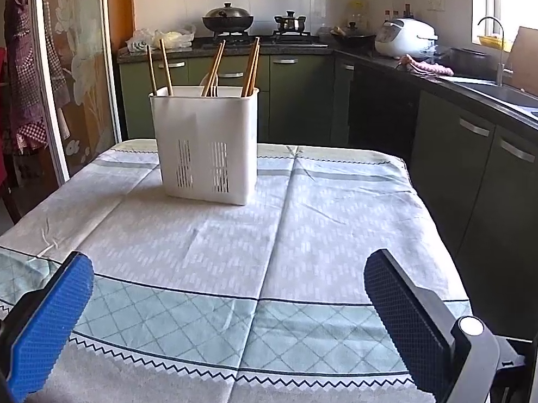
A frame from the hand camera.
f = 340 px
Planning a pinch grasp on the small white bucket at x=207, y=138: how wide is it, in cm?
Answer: About 14.1 cm, judging by the image.
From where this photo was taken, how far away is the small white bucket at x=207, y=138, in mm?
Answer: It's 447 mm away.
